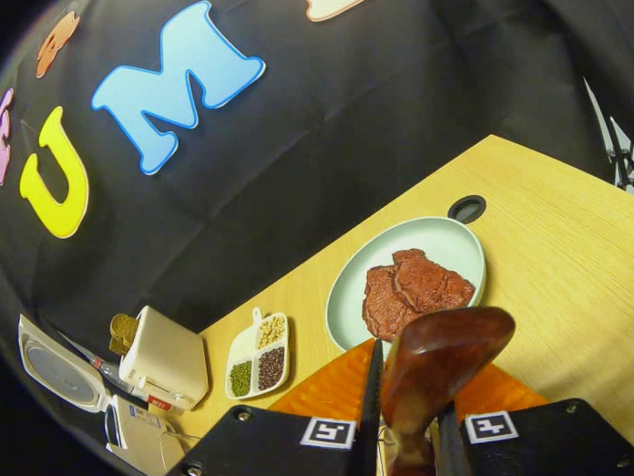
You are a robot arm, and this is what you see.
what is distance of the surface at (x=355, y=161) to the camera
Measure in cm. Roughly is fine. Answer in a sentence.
Measured from the camera, the surface at (x=355, y=161) is 56 cm away.
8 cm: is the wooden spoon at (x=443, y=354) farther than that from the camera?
no
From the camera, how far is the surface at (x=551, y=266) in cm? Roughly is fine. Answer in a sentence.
The camera sees the surface at (x=551, y=266) at a depth of 21 cm.
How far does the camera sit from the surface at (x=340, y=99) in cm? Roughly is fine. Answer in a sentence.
The surface at (x=340, y=99) lies at roughly 50 cm from the camera.
